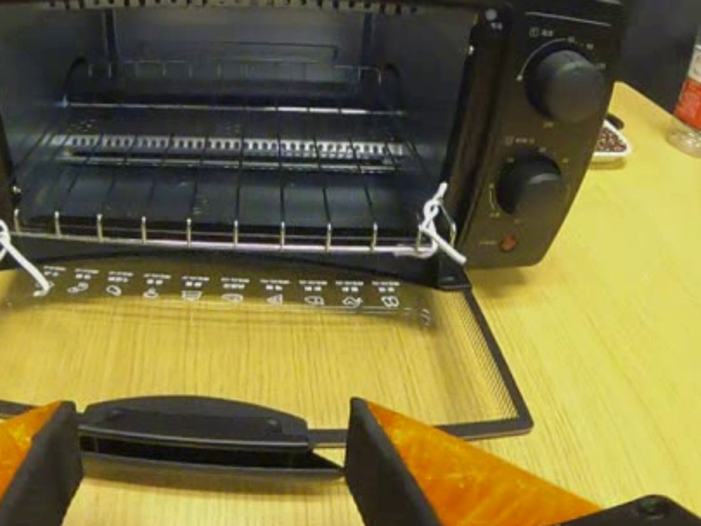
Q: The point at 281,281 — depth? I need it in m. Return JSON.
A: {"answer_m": 0.308}
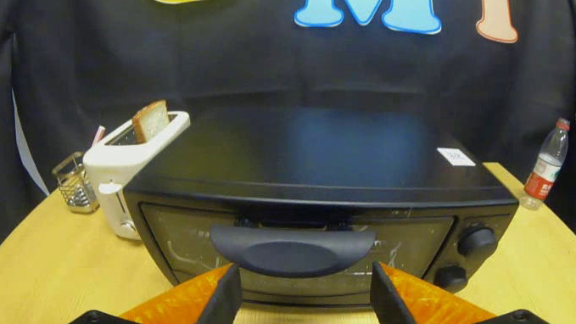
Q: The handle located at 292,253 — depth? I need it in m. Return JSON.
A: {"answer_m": 0.145}
